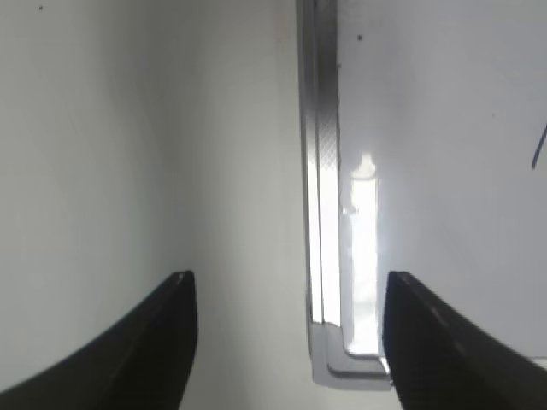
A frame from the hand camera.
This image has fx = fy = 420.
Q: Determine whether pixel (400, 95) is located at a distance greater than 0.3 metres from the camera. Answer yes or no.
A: no
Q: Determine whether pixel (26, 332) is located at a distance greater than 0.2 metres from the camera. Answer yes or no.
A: yes
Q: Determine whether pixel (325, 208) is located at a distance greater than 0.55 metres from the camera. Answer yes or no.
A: no
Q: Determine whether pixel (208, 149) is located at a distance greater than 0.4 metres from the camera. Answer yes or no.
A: no
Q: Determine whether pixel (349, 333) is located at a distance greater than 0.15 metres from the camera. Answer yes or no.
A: yes
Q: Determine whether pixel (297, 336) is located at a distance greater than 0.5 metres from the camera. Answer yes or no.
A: no
